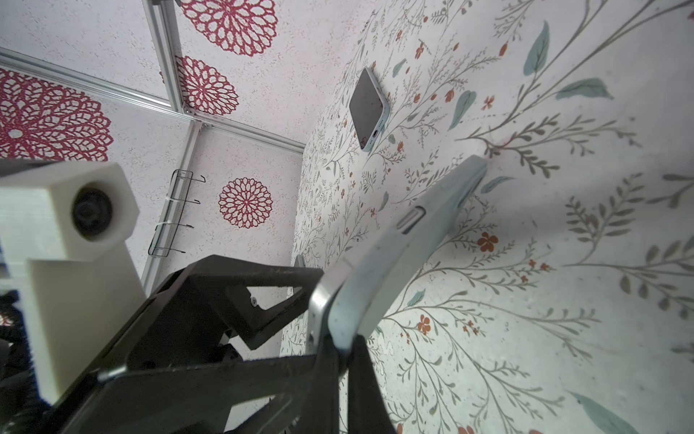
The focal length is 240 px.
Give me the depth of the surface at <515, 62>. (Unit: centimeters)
17.6
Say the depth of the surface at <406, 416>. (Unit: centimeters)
21.1
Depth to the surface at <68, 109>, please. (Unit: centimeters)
69.1
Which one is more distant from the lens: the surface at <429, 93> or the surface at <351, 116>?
surface at <351, 116>
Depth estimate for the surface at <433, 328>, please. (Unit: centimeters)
20.1
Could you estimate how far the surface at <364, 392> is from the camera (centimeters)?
6.5
